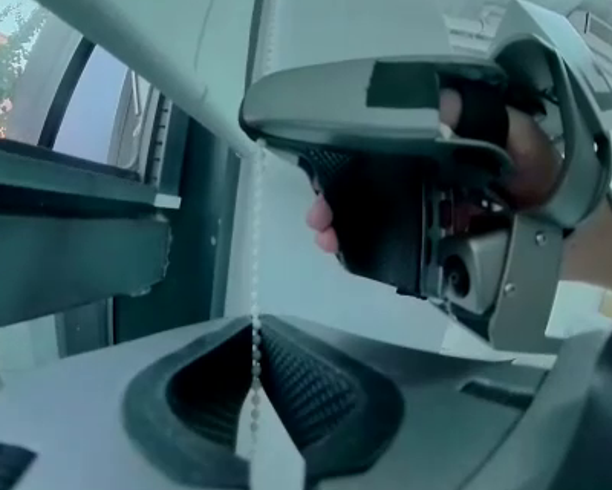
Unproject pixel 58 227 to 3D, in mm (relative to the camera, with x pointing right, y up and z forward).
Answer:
(-137, 4, 85)

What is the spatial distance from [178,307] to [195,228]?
0.270ft

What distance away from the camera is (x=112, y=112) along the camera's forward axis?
18.4cm

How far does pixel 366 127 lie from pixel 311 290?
18.6 cm

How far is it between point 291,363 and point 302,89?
4.21 inches

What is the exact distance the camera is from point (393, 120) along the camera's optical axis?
63 millimetres

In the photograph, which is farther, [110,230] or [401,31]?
[401,31]

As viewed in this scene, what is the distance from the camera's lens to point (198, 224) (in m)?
0.194

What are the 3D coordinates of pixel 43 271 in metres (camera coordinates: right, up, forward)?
(-0.142, -0.023, 0.079)

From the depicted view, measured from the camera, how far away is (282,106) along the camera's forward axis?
0.260 feet

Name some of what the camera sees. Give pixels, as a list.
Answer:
- chain (256, 244)

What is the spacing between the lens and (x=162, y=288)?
0.204m

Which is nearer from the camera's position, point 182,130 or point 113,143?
point 182,130

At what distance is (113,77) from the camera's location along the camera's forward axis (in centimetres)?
17.6

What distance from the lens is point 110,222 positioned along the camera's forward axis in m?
0.124

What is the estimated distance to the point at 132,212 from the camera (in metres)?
0.139

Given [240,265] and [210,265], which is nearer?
[210,265]

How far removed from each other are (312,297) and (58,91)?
0.405 meters
